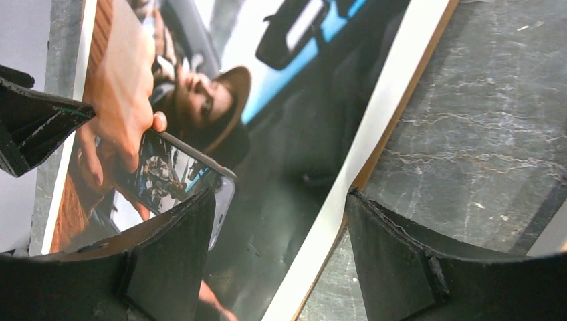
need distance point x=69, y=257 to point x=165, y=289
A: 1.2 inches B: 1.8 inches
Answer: A
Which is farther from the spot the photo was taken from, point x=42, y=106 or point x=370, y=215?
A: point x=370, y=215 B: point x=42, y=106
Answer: B
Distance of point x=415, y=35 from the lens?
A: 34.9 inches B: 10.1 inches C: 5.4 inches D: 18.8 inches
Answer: C
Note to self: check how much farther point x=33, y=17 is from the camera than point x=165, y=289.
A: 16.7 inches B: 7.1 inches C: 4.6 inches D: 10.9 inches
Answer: D
